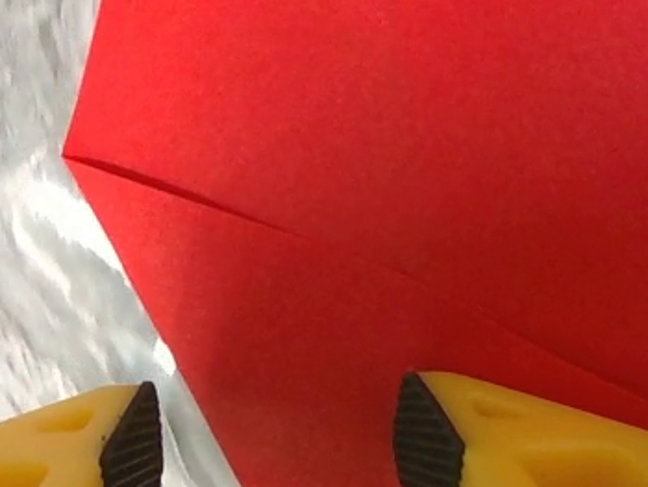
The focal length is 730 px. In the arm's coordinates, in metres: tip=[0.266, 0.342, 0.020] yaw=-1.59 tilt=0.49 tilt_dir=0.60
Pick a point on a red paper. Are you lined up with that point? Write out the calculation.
Red paper: pixel (474, 80)
Spot straight below the gripper: (291, 396)
Gap right in the picture ≈ 0.025 m
Gap up in the picture ≈ 0.041 m
Picture right, in the arm's axes = (cos(yaw), sin(yaw)) = (cos(-1.59), sin(-1.59)) = (-0.019, -1.000)
Picture up, in the arm's axes = (-sin(yaw), cos(yaw)) = (1.000, -0.019)
Move = gap right × picture right + gap up × picture up = 0.025 × (-0.019, -1.000) + 0.041 × (1.000, -0.019) = (0.041, -0.026) m
Target = tip + move = (0.266, 0.342) + (0.041, -0.026) = (0.307, 0.316) m
Length of the move = √(0.041² + (-0.026)²) = 0.049 m
Lined up (within 0.02 m)? 0.049 ≥ 0.02, so no
